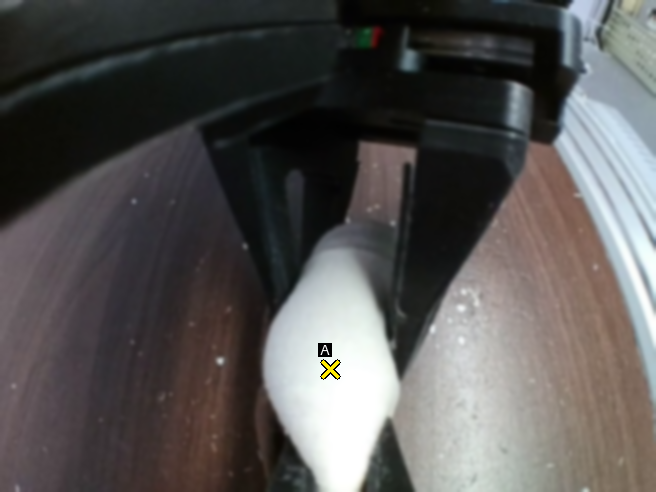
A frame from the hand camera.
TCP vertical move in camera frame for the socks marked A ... up
